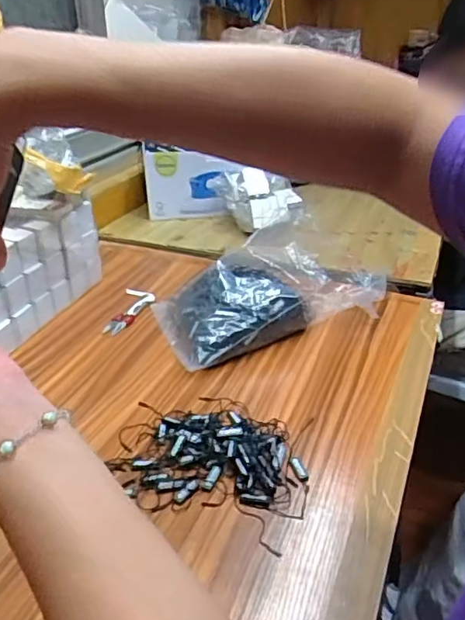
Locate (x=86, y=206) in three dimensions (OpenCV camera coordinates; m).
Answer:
(-0.214, -0.152, 0.822)

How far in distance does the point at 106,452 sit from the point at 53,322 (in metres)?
0.276

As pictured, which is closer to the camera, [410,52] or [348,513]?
[348,513]

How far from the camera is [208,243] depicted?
1.001 meters

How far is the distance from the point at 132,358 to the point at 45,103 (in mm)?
485

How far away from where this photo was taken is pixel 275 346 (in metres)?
0.730

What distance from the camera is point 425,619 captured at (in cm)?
108.4

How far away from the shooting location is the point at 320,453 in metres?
0.557

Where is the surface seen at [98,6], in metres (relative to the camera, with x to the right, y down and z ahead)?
(-0.272, -0.619, 1.133)

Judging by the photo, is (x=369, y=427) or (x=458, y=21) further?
(x=458, y=21)

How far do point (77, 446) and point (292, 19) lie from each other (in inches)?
95.65

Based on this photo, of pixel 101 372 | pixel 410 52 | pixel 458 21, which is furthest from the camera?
pixel 410 52

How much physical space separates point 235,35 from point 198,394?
1.074 meters

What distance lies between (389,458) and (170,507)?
0.221 metres

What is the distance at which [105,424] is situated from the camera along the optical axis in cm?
60.5

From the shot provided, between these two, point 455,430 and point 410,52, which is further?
point 455,430

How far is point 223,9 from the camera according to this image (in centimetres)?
138.8

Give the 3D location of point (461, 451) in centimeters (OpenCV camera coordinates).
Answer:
(101.9, 63.0, 240.5)

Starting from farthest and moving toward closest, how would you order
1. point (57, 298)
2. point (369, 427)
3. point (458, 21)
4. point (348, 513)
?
point (458, 21), point (57, 298), point (369, 427), point (348, 513)

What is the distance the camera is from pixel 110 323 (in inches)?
30.74

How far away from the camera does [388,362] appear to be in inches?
27.44

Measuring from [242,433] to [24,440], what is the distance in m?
0.311

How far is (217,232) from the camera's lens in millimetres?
1043
